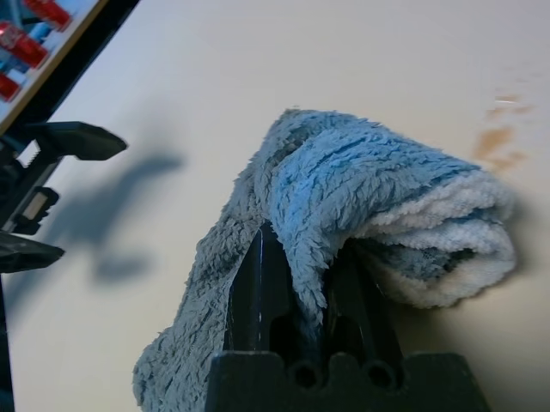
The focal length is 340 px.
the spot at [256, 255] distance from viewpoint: 9.6 cm.
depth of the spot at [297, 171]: 10.3 cm.
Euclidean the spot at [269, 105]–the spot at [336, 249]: 14.0 cm.
